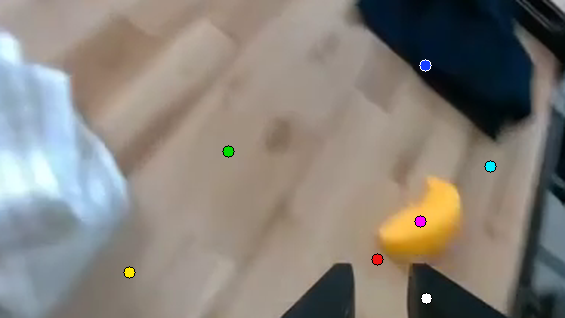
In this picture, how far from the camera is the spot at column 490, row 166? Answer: 18.9 inches
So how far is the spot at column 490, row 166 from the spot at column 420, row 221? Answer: 6.2 inches
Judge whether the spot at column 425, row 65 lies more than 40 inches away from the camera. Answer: no
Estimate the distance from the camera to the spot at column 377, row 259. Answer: 14.7 inches
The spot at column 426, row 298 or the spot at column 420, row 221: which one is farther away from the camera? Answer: the spot at column 420, row 221
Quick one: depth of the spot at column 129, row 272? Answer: 11.8 inches
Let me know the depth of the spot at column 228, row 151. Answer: 14.5 inches
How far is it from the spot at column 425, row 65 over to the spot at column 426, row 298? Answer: 17.6 inches
